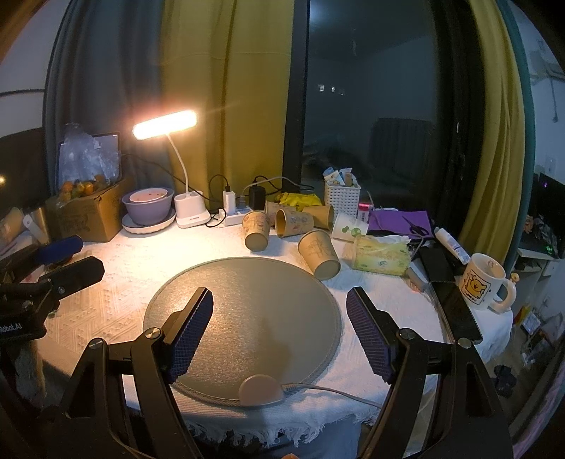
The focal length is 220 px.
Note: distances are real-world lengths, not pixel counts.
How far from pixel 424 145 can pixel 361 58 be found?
0.540 meters

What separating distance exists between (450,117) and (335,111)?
0.652 metres

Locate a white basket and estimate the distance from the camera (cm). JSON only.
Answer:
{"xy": [341, 198], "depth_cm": 60.0}

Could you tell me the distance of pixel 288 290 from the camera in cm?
37.0

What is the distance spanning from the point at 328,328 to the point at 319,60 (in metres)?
0.776

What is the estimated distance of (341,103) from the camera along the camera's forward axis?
0.666 metres

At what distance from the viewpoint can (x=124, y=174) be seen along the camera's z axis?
564 mm

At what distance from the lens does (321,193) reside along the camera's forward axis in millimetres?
718

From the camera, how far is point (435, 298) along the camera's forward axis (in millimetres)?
322

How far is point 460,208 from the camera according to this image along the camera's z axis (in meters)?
0.784

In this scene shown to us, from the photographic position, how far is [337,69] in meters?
0.595

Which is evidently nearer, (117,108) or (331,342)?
(331,342)

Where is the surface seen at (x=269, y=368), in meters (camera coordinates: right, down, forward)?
(-0.012, 0.171, 0.231)

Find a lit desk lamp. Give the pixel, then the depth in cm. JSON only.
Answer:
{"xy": [189, 208], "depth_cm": 60.2}

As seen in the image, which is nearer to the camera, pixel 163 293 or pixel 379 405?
pixel 379 405

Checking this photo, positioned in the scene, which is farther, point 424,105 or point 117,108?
point 424,105

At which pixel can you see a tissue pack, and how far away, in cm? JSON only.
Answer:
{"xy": [381, 256], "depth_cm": 39.8}

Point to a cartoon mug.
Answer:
[483,282]

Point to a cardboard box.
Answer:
(88, 215)

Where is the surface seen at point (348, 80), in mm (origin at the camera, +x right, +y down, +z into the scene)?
(254, -551, 629)

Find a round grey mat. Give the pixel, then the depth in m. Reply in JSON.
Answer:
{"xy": [247, 311], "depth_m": 0.321}

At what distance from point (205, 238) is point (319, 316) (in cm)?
35.0

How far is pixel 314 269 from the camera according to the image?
383 mm
